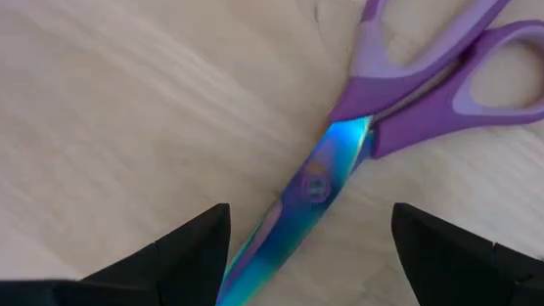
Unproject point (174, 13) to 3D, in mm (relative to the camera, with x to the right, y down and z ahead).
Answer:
(-35, -50, 114)

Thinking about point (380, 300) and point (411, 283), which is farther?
point (380, 300)

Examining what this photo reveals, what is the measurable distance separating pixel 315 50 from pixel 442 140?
2.19 inches

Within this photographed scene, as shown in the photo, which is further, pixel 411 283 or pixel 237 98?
pixel 237 98

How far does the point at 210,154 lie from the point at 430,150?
79 mm

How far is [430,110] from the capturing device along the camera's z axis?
0.106m

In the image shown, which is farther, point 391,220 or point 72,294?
point 391,220

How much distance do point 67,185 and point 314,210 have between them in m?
0.091

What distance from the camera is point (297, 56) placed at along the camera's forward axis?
112 mm

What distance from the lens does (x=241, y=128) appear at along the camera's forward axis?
114 millimetres

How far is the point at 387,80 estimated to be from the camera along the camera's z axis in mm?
105

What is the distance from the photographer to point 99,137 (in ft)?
0.381

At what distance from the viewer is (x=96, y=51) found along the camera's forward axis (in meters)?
0.116

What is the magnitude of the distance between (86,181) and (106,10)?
0.062 metres

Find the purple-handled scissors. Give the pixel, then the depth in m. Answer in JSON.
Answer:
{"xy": [433, 111], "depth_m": 0.106}

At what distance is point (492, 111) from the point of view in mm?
108

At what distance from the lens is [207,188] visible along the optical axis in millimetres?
115

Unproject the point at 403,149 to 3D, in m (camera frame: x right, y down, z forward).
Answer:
(0.047, -0.001, 0.111)
